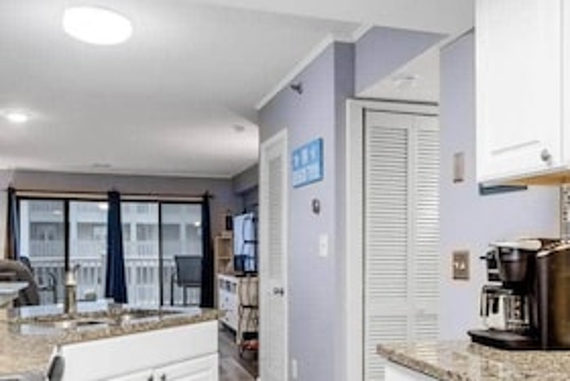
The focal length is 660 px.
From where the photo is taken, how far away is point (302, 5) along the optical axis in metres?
2.42

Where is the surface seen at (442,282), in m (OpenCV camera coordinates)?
(0.72, 0.42, 2.95)

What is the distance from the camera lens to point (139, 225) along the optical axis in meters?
10.6

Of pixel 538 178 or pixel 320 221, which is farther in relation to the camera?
pixel 320 221

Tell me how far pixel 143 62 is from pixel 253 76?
0.73 m

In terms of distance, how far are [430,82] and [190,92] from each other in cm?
211

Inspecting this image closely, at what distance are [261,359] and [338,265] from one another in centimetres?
191

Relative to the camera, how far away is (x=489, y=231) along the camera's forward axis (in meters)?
2.62

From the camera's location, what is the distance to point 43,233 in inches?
400

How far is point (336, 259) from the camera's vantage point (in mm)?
3660

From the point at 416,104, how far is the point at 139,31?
1601mm

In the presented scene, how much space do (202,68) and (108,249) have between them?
21.5 feet

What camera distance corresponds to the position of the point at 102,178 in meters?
10.2

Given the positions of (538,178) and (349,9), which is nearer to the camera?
(538,178)

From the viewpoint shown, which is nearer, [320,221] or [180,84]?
[320,221]

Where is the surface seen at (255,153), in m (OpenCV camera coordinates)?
(-0.34, -0.42, 7.95)

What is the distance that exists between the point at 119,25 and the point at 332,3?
4.93 ft

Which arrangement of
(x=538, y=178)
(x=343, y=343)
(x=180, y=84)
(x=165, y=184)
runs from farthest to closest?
(x=165, y=184)
(x=180, y=84)
(x=343, y=343)
(x=538, y=178)

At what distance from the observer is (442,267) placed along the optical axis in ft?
9.74

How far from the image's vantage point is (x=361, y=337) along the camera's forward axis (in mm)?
3624

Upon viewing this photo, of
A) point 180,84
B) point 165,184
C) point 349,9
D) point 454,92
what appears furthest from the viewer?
point 165,184

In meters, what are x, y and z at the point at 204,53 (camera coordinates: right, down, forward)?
(-0.47, -0.81, 4.05)

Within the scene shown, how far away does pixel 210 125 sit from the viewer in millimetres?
6225
